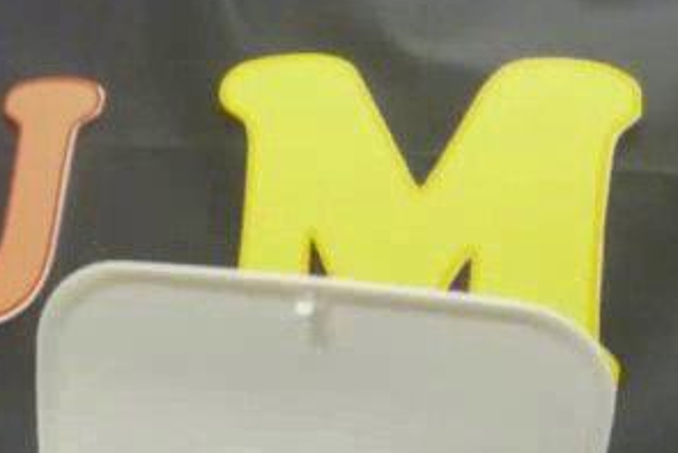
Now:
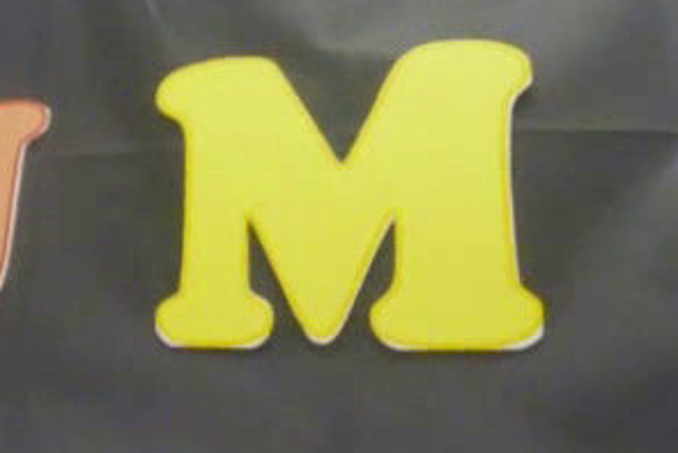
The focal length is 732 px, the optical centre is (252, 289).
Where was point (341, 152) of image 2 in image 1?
[419, 174]
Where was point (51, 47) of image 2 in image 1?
[110, 20]
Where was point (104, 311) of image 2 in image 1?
hidden
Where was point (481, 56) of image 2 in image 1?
[586, 79]
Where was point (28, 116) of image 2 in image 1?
[81, 96]
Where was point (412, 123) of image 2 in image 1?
[501, 149]
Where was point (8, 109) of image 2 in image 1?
[60, 86]
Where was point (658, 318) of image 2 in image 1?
out of view
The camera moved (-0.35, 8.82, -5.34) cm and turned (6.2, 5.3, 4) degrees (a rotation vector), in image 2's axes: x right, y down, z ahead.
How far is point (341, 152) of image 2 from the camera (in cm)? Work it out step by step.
In image 1: (419, 174)
Lens distortion: too large to triangulate
Depth by eye ≈ 64.1 cm
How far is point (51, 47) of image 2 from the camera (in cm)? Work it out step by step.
In image 1: (110, 20)
Lens distortion: too large to triangulate
Depth by eye ≈ 75.2 cm
